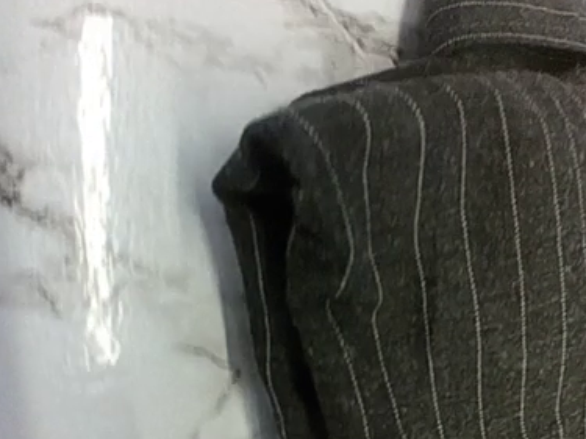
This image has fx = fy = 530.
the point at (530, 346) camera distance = 0.12m.
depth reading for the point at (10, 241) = 0.09m.
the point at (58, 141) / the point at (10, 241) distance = 0.02m.
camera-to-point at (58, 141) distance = 0.10m.
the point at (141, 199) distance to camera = 0.11m.
